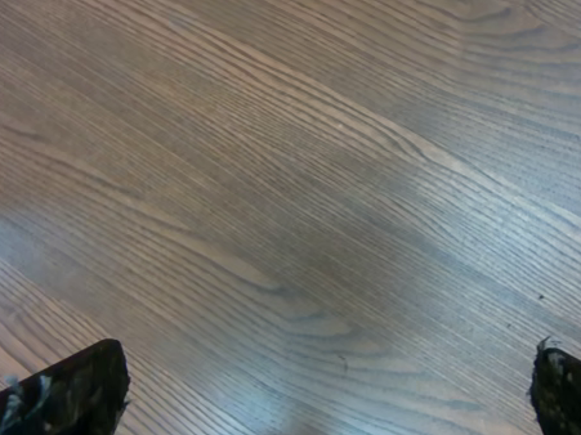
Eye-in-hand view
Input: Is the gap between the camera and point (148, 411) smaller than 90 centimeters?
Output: Yes
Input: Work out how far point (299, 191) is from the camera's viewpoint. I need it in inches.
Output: About 13.8 inches from the camera.
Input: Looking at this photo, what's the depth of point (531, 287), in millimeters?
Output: Somewhere near 302 millimeters.
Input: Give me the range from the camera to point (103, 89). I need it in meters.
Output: I'd say 0.399 meters.
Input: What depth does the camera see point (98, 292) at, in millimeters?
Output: Somewhere near 395 millimeters.
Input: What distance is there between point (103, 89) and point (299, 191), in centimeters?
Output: They're about 20.6 centimeters apart.
